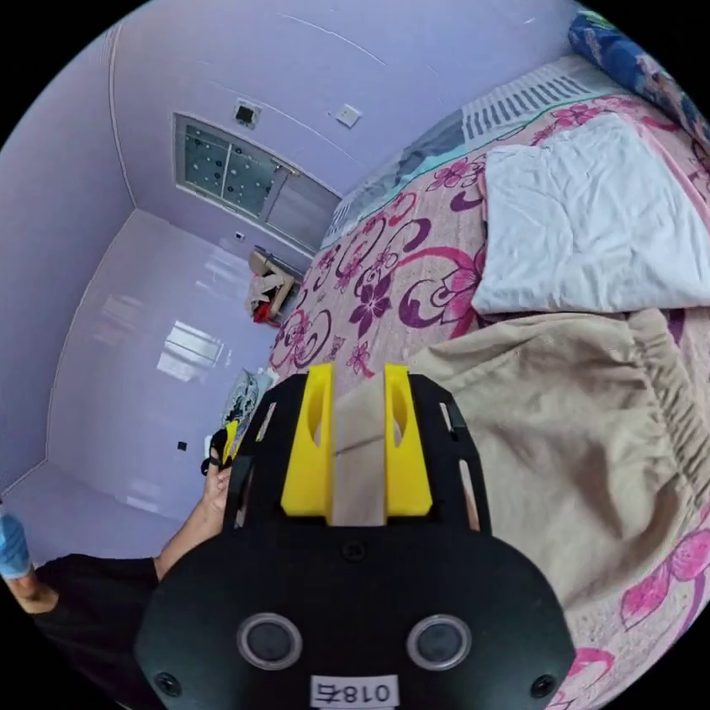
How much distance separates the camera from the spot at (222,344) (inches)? Roughly 76.5 in from the viewpoint.
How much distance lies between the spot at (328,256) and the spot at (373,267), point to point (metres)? They're about 0.417 m apart.
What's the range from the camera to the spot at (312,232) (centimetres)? Roughly 151.8 cm.
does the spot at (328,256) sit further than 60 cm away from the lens Yes.
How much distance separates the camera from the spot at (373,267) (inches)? Depth: 18.5 in.
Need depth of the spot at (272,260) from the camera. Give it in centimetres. Roughly 184.5 cm from the viewpoint.
